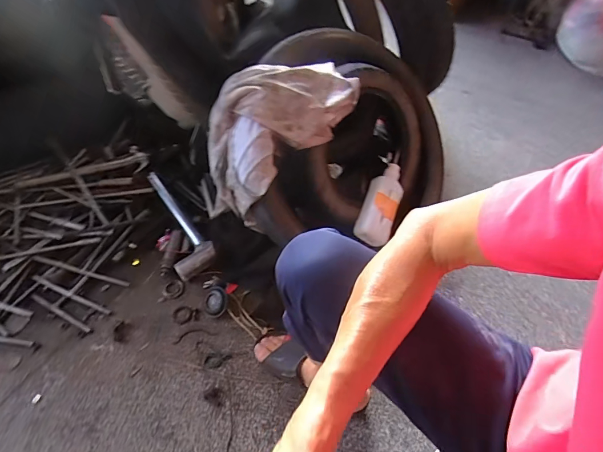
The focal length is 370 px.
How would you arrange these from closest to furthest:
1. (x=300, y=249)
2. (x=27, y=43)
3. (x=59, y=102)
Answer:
(x=300, y=249) → (x=27, y=43) → (x=59, y=102)

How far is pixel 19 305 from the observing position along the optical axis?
2.573 feet

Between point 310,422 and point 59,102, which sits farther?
point 59,102

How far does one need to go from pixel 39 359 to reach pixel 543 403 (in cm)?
83.3

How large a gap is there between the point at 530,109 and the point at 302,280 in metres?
1.634

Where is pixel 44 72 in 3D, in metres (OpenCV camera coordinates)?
(-0.627, -0.378, 0.903)

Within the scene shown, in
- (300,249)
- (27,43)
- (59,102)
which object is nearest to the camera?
(300,249)

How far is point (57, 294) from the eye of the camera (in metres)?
0.798

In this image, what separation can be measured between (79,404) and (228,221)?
1.429 feet

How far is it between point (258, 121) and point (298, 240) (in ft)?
1.209

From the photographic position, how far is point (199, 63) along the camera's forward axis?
2.360 ft

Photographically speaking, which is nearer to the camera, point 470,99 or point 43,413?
point 43,413

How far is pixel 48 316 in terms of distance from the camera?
77.9 cm

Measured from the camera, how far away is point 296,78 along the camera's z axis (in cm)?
70.6

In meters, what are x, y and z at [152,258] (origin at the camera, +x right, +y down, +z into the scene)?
(-0.351, 0.076, 0.886)

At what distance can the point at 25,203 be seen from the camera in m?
0.885

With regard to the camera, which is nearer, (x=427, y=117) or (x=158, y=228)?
(x=158, y=228)

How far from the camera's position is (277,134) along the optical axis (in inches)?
27.80

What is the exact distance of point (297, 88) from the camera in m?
0.703

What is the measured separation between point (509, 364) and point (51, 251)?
881 millimetres

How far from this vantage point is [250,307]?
0.806 meters

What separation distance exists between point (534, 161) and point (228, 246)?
112.7cm

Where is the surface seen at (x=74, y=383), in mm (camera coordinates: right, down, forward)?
(-422, 293, 711)
